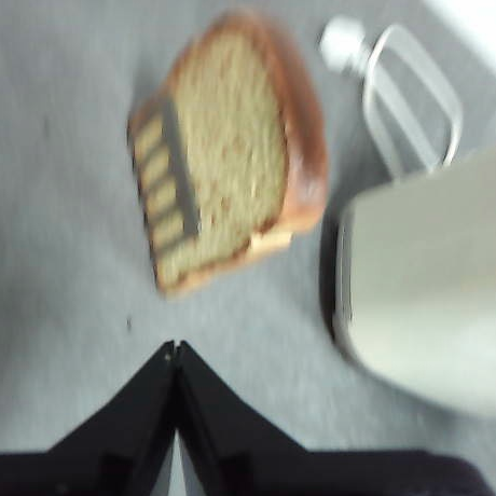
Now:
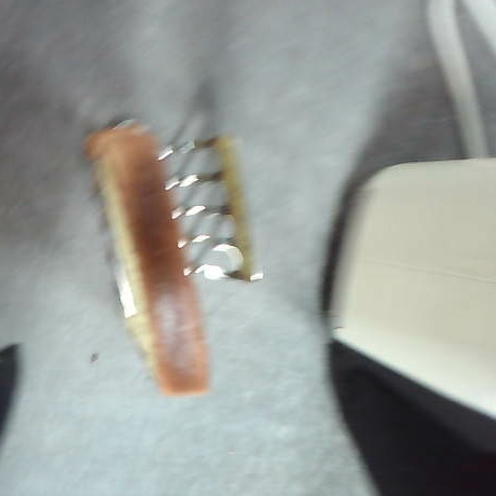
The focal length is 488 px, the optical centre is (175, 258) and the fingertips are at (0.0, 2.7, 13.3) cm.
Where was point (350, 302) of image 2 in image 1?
[350, 290]
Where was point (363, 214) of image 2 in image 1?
[347, 228]
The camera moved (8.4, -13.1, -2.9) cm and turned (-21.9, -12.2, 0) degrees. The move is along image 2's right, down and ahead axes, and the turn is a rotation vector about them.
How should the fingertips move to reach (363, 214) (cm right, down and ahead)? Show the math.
In image 1: (347, 228)
Lens distortion: small
Corrected for the turn = (347, 228) rotated by (21.9, 12.2, 0) degrees = (505, 9)
Shift in y = 9 − 214 = -205 px
Pixels from centre = 9 − 258 = -249 px
Depth = (focal length × move down − pixels from centre × move ahead) ÷ shift = (488 × (-13.1) − (-249) × (-2.9)) ÷ (-205) = (-6392.8 − 722.1) ÷ (-205) = -7114.9 ÷ (-205) = 34.7 cm
Right of the camera = (x − centre x) × depth ÷ focal length = (363 − 175) × 34.7 ÷ 488 = 13.4 cm
Down from the camera = (y − centre y) × depth ÷ focal length = (214 − 258) × 34.7 ÷ 488 = -3.1 cm
From the fingertips = (right, down, depth) − fingertips = (13.4, -3.1, 34.7) − (0.0, 2.7, 13.3) = (13.4, -5.8, 21.4) cm
Between the fingers? no
